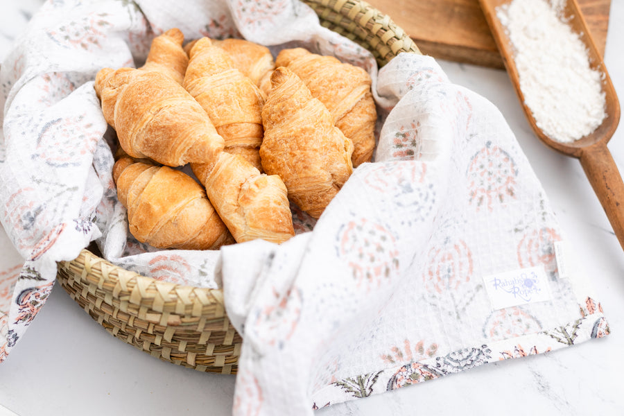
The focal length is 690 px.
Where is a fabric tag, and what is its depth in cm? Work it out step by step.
Location: (517, 287)
Opposite edges: (487, 291), (547, 283)
Size in the image = sqrt((547 - 487)^2 + (291 - 283)^2) = 61 px
True size ≈ 4.9 cm
Distance from the camera = focal length * true size / size in the image = 690 * 4.9 / 61 = 55.4 cm
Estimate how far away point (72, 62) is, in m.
0.583
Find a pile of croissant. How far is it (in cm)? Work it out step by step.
Location: (231, 139)
Opposite edges: (117, 155), (375, 118)
Size in the image = sqrt((375 - 117)^2 + (155 - 118)^2) = 261 px
True size ≈ 20.6 cm
Distance from the camera = focal length * true size / size in the image = 690 * 20.6 / 261 = 54.5 cm
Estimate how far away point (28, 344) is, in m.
0.544
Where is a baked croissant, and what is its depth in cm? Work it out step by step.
Location: (303, 143)
Opposite edges: (278, 67), (324, 209)
Size in the image = sqrt((324 - 278)^2 + (209 - 67)^2) = 149 px
True size ≈ 11.8 cm
Distance from the camera = focal length * true size / size in the image = 690 * 11.8 / 149 = 54.6 cm
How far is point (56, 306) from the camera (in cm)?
56.3
